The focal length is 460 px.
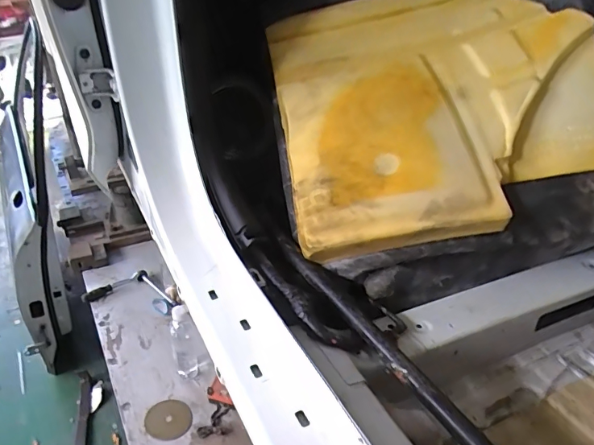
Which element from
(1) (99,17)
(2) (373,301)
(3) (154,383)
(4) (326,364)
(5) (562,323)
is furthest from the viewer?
(3) (154,383)

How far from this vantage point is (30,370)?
63.97 inches

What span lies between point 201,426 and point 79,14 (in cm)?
85.1

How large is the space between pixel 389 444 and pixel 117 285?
1.086 meters

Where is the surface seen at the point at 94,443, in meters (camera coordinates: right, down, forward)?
(-0.702, 0.770, 1.446)

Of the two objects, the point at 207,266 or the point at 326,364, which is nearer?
the point at 326,364

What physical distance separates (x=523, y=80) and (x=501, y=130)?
105 millimetres

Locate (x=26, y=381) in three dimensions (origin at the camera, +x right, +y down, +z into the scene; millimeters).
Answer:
(-1062, 624, 1628)

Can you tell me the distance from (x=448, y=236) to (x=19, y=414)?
1.667m

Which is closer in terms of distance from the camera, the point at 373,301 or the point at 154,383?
the point at 373,301

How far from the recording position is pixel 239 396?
52.0 centimetres

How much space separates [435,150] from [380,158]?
7.8 centimetres

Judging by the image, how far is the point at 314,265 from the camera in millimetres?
678

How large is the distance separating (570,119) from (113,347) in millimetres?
1053

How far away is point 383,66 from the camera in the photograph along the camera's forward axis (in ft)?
2.689

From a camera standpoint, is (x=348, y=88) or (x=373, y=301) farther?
(x=348, y=88)

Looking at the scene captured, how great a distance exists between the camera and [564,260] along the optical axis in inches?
31.95

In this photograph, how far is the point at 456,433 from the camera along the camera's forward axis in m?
0.487

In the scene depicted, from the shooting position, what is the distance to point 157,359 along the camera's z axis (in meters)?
1.088

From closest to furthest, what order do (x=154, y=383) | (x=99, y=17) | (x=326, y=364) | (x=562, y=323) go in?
(x=326, y=364) < (x=562, y=323) < (x=99, y=17) < (x=154, y=383)

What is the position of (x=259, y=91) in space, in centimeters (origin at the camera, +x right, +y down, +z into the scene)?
(-8.9, -28.1, 104.8)

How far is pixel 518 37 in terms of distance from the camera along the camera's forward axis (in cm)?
82.0

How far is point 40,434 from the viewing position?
4.840ft
